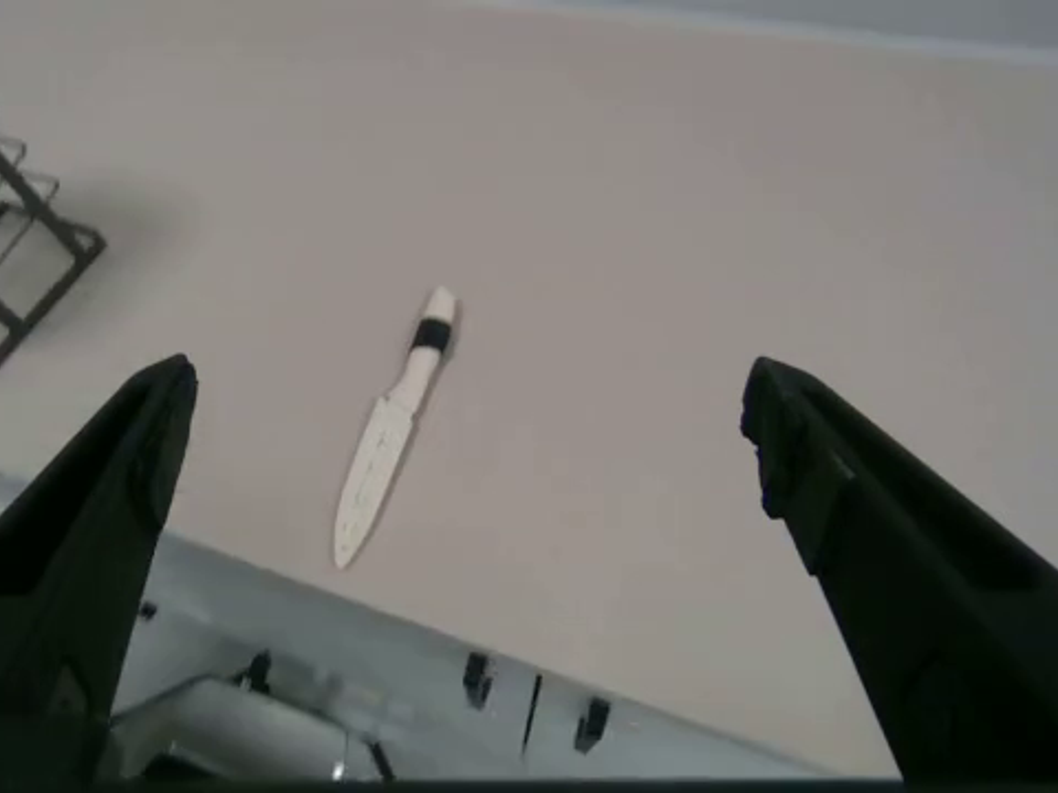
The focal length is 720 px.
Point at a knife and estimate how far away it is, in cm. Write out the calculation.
Location: (395, 406)
Endpoints: (335, 563), (445, 289)
Span in pixels = √((445 - 335)² + (563 - 289)²) = 295 px
Real span ≈ 18.9 cm
Depth = focal length × real span / span in pixels = 720 × 18.9 / 295 = 46.1 cm
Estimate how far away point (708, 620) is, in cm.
36.9
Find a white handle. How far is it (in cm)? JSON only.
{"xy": [439, 311], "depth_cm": 46.6}
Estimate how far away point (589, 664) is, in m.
0.366
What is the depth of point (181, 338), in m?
0.493
